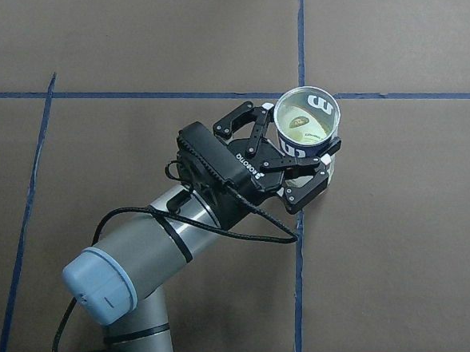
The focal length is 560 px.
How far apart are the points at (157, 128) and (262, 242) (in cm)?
24.9
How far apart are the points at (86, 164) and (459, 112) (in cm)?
58.5
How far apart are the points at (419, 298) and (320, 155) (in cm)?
28.0
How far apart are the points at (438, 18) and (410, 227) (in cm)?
36.9
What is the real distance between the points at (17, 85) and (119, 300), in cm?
52.1
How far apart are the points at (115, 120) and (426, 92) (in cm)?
49.8
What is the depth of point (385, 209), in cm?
83.0
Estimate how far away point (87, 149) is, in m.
0.861
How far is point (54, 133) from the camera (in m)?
0.865
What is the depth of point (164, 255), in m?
0.564
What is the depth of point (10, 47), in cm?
92.8
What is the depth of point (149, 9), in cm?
95.3
